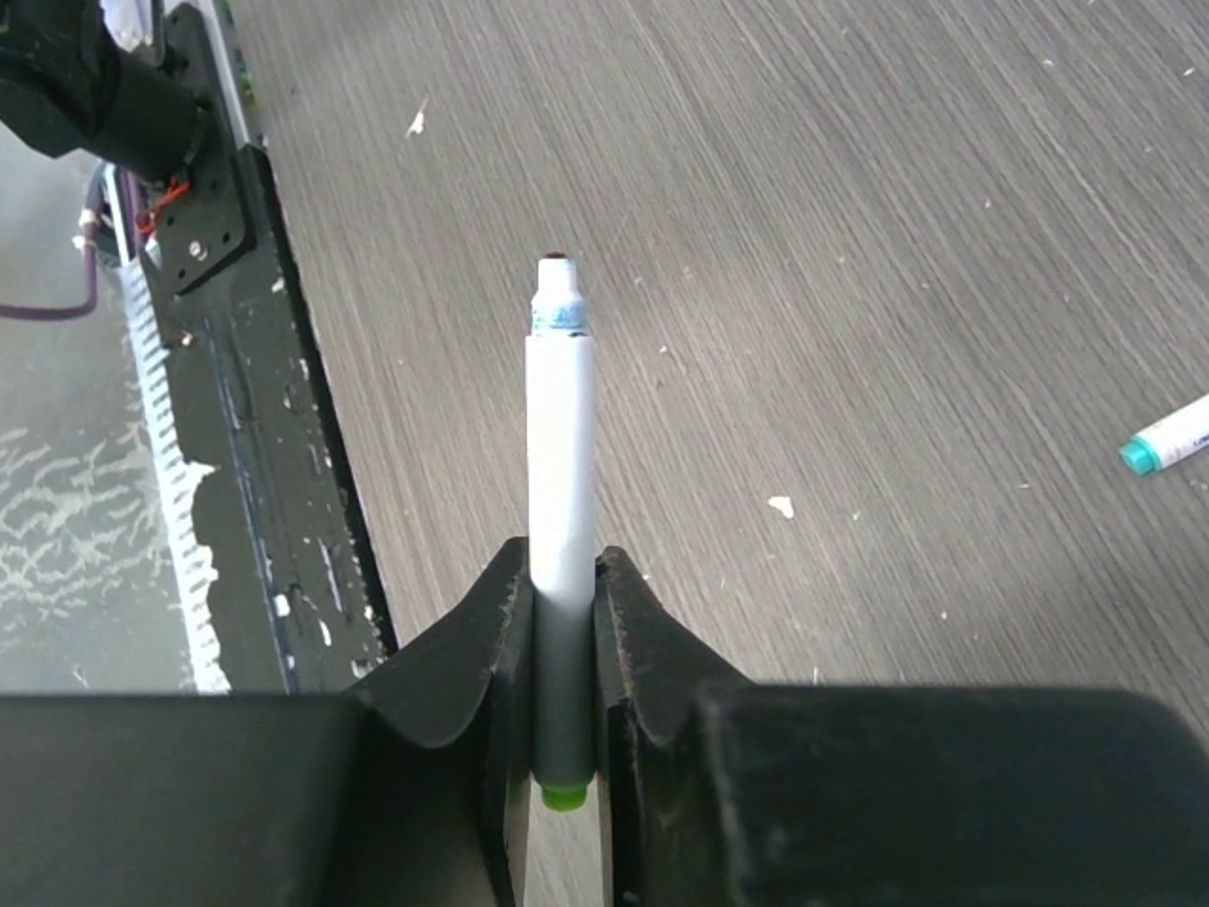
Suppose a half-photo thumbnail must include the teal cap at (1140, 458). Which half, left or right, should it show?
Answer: right
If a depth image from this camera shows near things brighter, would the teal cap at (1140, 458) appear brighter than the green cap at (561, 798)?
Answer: no
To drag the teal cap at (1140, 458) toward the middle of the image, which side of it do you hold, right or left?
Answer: left
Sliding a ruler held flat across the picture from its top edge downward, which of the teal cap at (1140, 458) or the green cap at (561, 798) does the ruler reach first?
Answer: the teal cap
